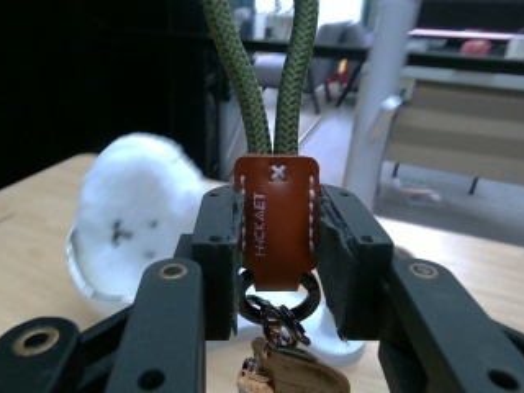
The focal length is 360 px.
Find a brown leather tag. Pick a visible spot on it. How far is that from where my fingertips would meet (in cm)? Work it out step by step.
Where the fingertips would meet: pixel (276, 217), depth ≈ 11.2 cm
Brown leather tag: pixel (275, 179), depth ≈ 9.5 cm
Forward = object depth - fingertip depth = 9.5 - 11.2 = -1.7 cm
Right of the fingertips ≈ -0.1 cm
Down from the fingertips ≈ -1.1 cm
Distance = √(forward² + right² + down²) = √((-1.7)² + (-0.1)² + (-1.1)²) = 2.0 cm
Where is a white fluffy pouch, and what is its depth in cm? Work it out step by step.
Location: (143, 190)
Edges: (75, 280), (180, 149)
Size in pixels = √((180 - 75)² + (280 - 149)²) = 168 px
Real size ≈ 12.6 cm
Depth = focal length · real size / size in pixels = 360 · 12.6 / 168 = 27.0 cm
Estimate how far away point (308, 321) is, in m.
0.302
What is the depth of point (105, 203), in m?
0.279
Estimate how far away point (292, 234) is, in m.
0.097
